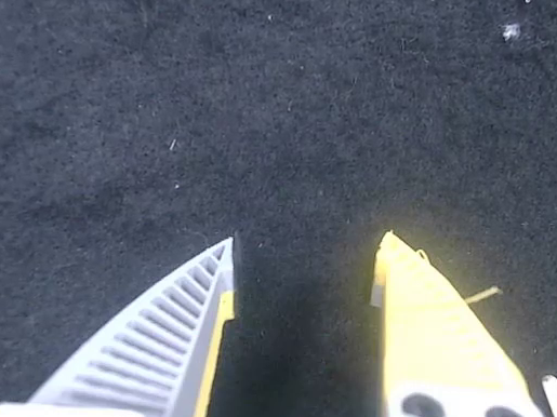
<question>Tell me the distance from the viewpoint to point [42, 132].</question>
<answer>about 5.1 inches</answer>
<question>Tell me the distance from the viewpoint to point [397, 99].</question>
<answer>about 6.2 inches</answer>
<question>Tell me the distance from the viewpoint to point [38, 363].</question>
<answer>about 5.1 inches</answer>
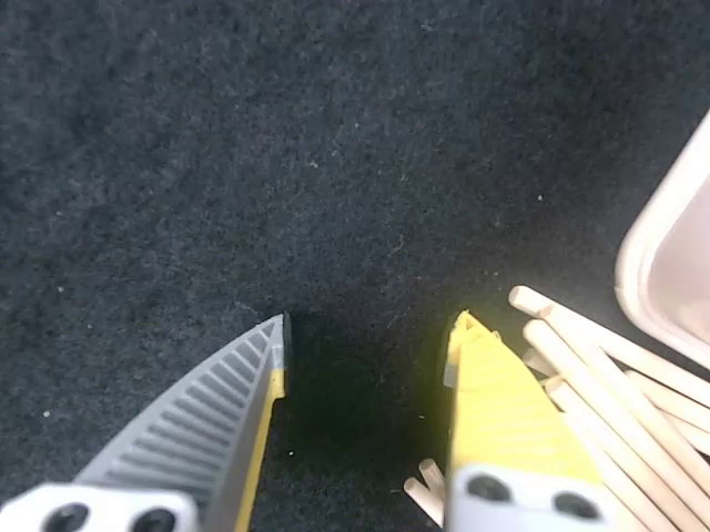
<question>Tell me the distance from the viewpoint to point [320, 358].</question>
<answer>about 4.8 inches</answer>
<question>Tell me the distance from the viewpoint to point [681, 243].</question>
<answer>about 4.8 inches</answer>
<question>Tell me the distance from the viewpoint to point [419, 99].</question>
<answer>about 4.4 inches</answer>
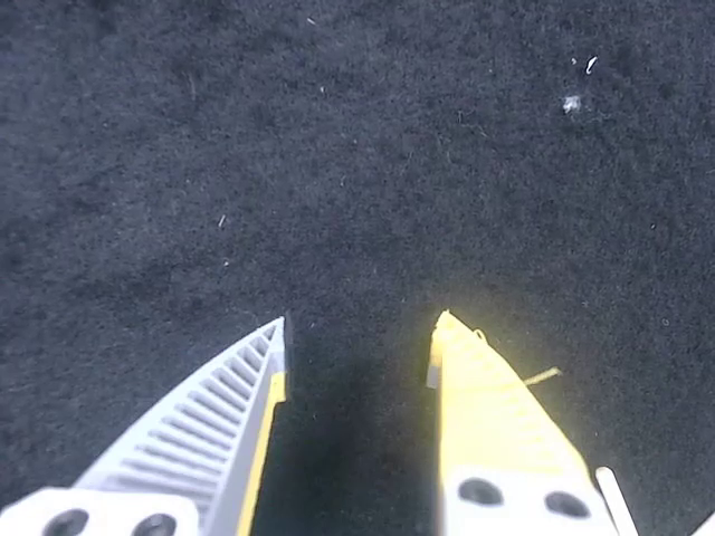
<question>Tell me the distance from the viewpoint to point [504, 312].</question>
<answer>about 6.5 inches</answer>
<question>Tell me the distance from the viewpoint to point [658, 353].</question>
<answer>about 7.2 inches</answer>
<question>Tell me the distance from the viewpoint to point [581, 427].</question>
<answer>about 6.8 inches</answer>
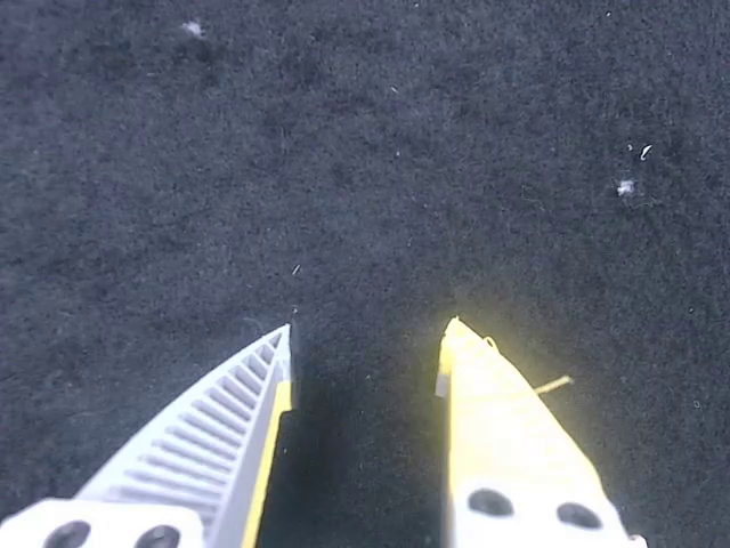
<question>Tell me the distance from the viewpoint to point [412, 138].</question>
<answer>about 6.4 inches</answer>
<question>Tell me the distance from the viewpoint to point [116, 33].</question>
<answer>about 5.4 inches</answer>
<question>Tell me the distance from the viewpoint to point [460, 465].</question>
<answer>about 3.4 inches</answer>
